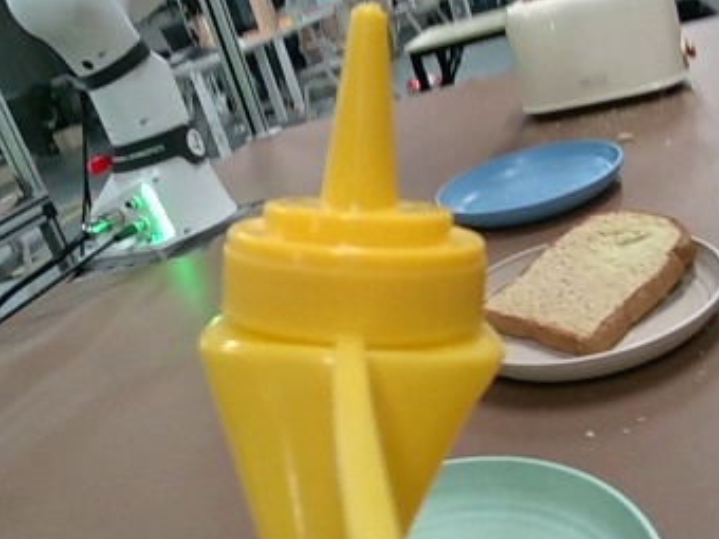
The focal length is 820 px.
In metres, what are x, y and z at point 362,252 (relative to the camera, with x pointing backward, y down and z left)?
(-0.123, -0.003, -0.001)

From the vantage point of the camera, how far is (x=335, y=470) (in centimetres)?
11.7

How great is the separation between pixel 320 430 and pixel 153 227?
1.02 metres

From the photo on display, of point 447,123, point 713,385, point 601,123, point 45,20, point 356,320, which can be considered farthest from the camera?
point 447,123

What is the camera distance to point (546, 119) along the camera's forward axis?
1.17 m

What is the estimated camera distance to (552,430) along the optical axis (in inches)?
18.29

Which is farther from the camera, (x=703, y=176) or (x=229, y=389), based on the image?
(x=703, y=176)

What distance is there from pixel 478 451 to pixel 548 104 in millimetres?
794

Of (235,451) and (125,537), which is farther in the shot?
(125,537)

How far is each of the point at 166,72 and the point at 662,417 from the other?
85.3cm

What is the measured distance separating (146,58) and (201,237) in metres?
0.24

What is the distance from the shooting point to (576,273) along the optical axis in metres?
0.58

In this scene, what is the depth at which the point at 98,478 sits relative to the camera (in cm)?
58.2

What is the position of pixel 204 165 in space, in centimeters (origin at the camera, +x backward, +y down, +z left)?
(-114.3, -14.3, 21.2)

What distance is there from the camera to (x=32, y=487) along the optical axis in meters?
0.60

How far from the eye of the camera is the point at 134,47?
3.481 feet

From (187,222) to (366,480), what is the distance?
3.399 feet

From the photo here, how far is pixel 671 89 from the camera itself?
3.654ft

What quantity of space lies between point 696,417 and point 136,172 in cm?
85.3

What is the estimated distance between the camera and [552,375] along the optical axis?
0.49 m

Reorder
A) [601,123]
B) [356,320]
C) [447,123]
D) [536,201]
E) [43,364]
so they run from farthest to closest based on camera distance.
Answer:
[447,123], [601,123], [43,364], [536,201], [356,320]

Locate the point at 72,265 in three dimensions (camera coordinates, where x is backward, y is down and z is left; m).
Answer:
(-1.123, -0.006, 0.383)

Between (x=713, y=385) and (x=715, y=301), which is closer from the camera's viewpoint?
(x=713, y=385)
